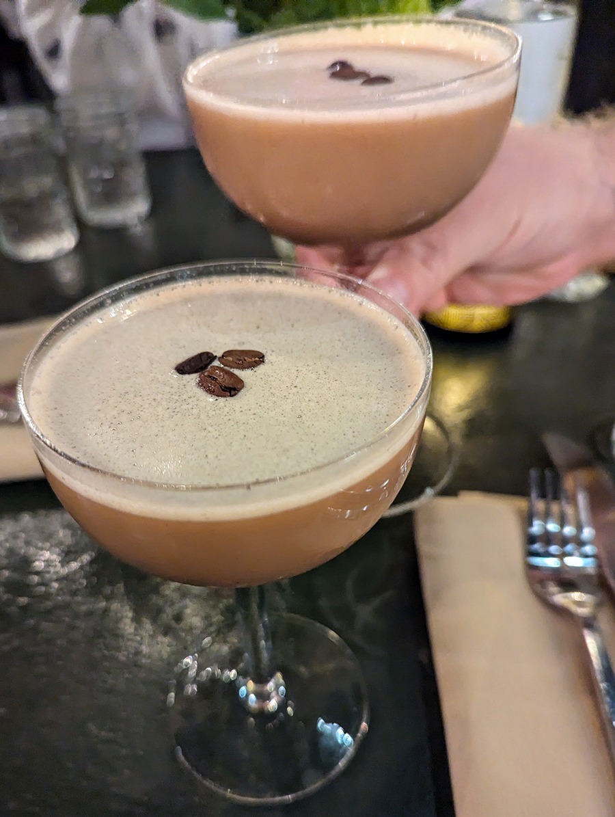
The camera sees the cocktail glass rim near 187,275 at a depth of 26.9 cm.
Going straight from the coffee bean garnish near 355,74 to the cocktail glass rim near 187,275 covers 8.1 cm.
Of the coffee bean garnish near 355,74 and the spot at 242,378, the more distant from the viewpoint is the coffee bean garnish near 355,74.
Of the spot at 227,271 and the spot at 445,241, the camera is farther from the spot at 445,241.
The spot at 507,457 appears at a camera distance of 31.6 cm.
